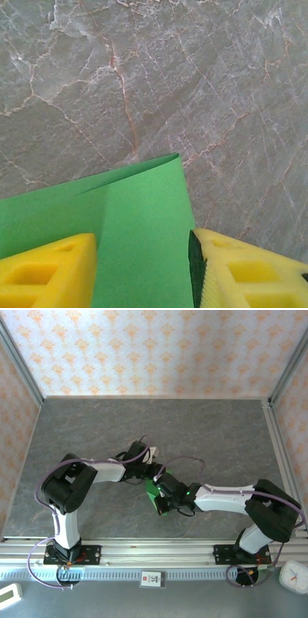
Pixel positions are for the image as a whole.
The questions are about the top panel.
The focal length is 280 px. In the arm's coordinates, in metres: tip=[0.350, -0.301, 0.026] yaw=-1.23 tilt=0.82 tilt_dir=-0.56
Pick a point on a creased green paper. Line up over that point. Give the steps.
Creased green paper: pixel (142, 211)
Going straight down, the gripper lands at: (120, 235)
Gap right in the image ≈ 0.011 m
Gap up in the image ≈ 0.007 m
Image right, in the arm's axes = (cos(yaw), sin(yaw)) = (cos(-1.23), sin(-1.23)) = (0.334, -0.942)
Image up, in the arm's axes = (-sin(yaw), cos(yaw)) = (0.942, 0.334)
Move = gap right × image right + gap up × image up = 0.011 × (0.334, -0.942) + 0.007 × (0.942, 0.334) = (0.010, -0.008) m
Target = tip + move = (0.350, -0.301) + (0.010, -0.008) = (0.360, -0.309) m
Length of the move = √(0.010² + (-0.008)²) = 0.013 m
Already lined up (within 0.02 m)? 0.013 < 0.02, so yes
